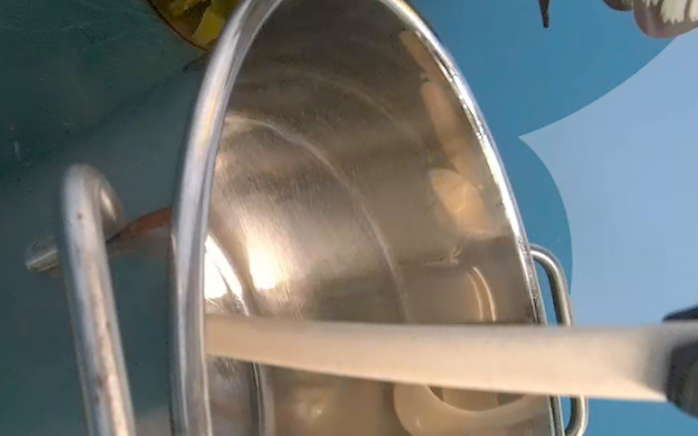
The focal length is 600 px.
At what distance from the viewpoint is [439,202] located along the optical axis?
0.304 meters

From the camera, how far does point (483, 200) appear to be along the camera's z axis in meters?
0.300

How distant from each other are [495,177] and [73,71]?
0.685ft

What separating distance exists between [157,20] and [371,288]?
0.198 meters

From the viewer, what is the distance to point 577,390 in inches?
6.36

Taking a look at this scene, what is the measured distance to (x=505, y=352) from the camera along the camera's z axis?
0.546ft

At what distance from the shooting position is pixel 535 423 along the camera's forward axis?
307 mm

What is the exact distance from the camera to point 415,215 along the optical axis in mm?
311

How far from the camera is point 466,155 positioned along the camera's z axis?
28.8cm

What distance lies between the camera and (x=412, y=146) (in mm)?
289

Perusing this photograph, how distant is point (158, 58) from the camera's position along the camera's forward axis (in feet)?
1.173

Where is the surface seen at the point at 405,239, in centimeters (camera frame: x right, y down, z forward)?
(2.4, 1.1, 31.7)

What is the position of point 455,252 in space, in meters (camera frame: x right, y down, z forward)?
(0.045, 0.017, 0.313)

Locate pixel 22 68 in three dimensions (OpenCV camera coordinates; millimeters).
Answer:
(-157, -69, 268)
